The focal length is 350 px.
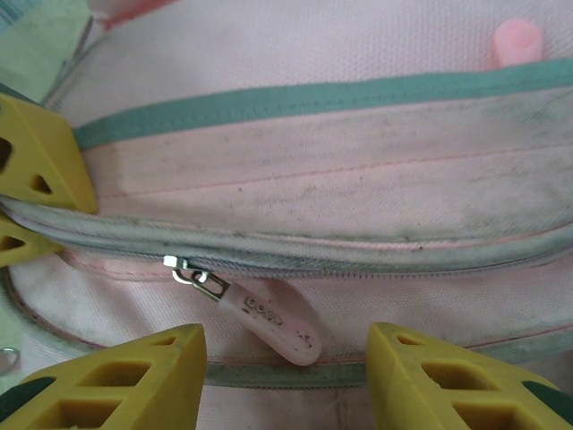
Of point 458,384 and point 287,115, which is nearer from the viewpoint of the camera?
point 458,384

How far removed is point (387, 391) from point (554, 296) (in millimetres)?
56

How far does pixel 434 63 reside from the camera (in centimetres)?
9.7

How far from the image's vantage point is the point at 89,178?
117 mm

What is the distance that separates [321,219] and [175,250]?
0.137 ft

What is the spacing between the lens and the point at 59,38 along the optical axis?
0.430 m

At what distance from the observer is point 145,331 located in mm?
106

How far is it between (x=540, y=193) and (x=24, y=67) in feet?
1.778

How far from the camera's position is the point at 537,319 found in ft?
0.310

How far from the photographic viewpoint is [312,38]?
109 millimetres

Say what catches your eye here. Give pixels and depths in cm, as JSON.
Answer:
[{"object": "metal slider", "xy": [183, 269], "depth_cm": 9.9}]

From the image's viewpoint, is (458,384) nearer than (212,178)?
Yes

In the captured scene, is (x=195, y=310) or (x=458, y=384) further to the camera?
(x=195, y=310)

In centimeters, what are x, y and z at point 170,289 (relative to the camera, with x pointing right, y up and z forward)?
(-3.6, -2.3, 10.7)

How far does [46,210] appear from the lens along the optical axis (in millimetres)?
101

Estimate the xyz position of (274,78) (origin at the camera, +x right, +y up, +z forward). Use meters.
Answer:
(-0.004, 0.041, 0.106)

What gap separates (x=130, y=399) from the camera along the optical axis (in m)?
0.058

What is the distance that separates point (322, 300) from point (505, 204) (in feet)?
0.185
